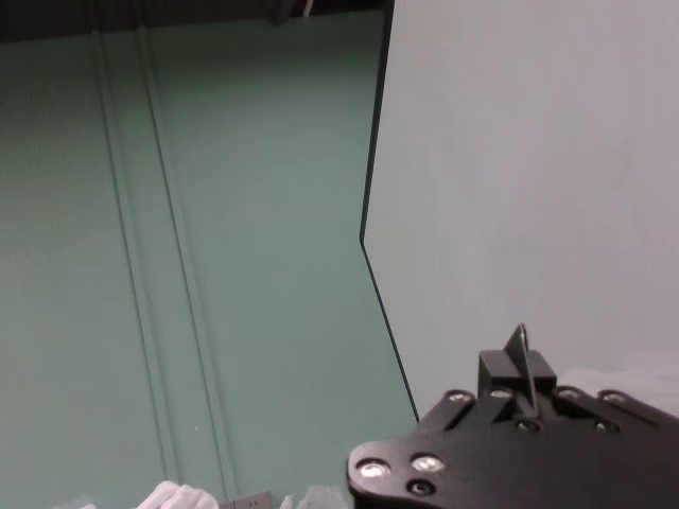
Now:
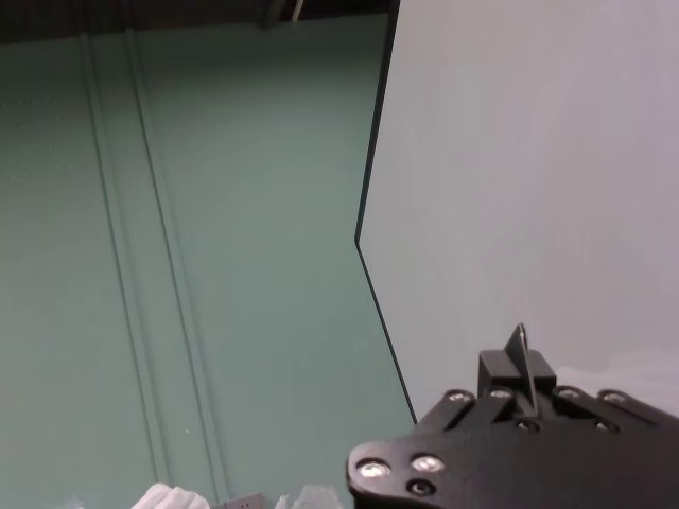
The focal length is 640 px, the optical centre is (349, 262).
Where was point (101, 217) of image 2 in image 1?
[112, 215]
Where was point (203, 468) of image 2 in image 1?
[211, 465]
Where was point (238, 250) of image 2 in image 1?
[248, 248]
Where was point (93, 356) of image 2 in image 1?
[104, 353]
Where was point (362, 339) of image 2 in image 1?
[372, 338]
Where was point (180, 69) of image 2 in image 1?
[192, 66]
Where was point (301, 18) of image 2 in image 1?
[313, 13]
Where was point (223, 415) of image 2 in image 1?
[232, 412]
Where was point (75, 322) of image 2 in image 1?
[86, 319]
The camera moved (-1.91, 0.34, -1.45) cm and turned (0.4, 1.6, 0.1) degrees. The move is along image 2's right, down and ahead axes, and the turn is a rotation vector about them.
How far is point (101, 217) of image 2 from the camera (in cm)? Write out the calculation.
In image 1: (112, 215)
Lens distortion: small
With the camera's turn undone = (112, 215) rotated by (-0.4, -1.6, -0.1) degrees = (92, 219)
Parallax in x = 92 − 101 = -9 px, too small to triangulate
Depth ≈ 157.5 cm
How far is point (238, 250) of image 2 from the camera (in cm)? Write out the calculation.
In image 1: (248, 248)
Lens distortion: small
With the camera's turn undone = (248, 248) rotated by (-0.4, -1.6, -0.1) degrees = (230, 253)
Parallax in x = 230 − 238 = -8 px, too small to triangulate
Depth ≈ 160.0 cm
